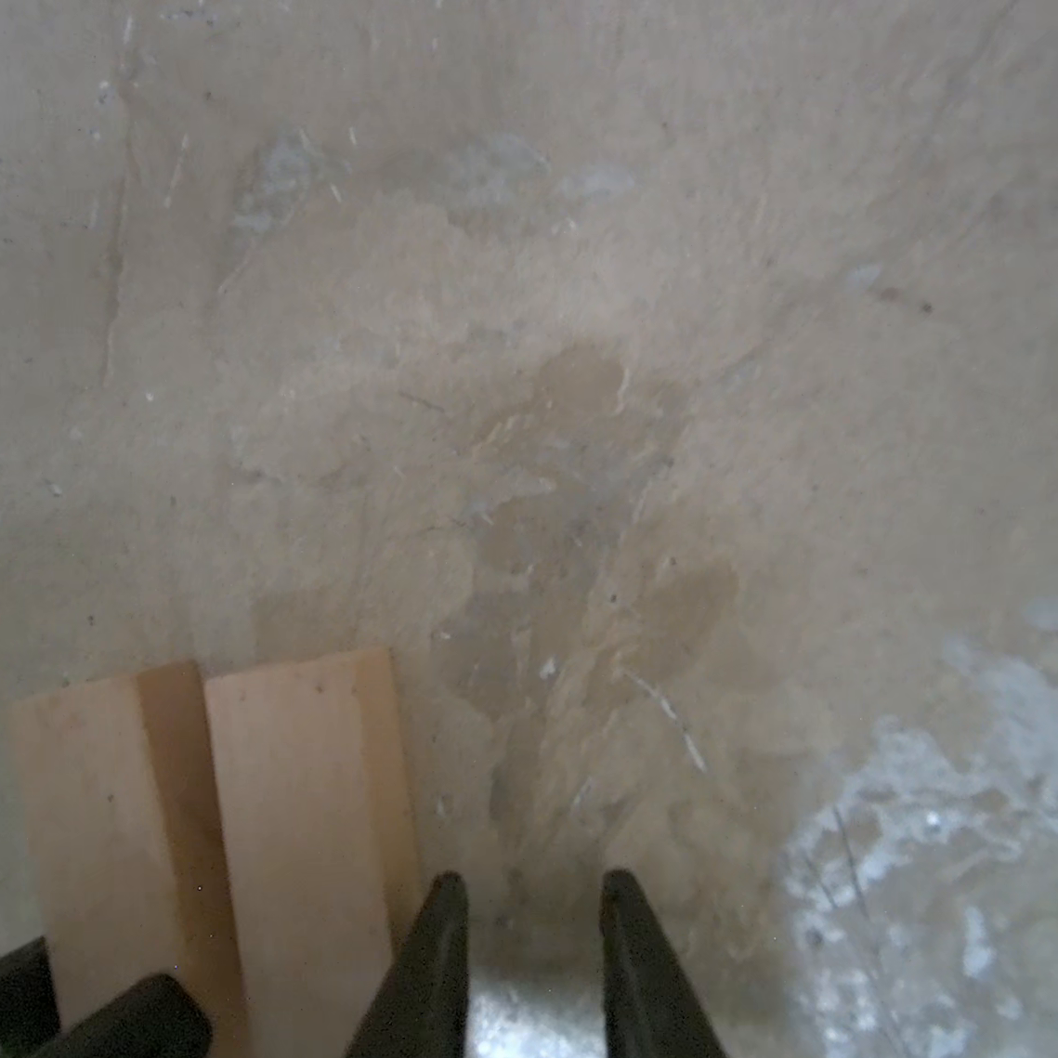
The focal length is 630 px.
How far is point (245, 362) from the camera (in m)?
0.110
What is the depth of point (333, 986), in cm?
9.1
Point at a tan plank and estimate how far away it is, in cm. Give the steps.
Location: (106, 740)
Endpoints: (42, 912), (228, 886)
Span in pixels = √((228 - 42)² + (912 - 886)²) = 188 px
Physical span ≈ 2.9 cm
Distance = focal length × physical span / span in pixels = 630 × 2.9 / 188 = 9.7 cm
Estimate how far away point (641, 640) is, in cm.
9.9
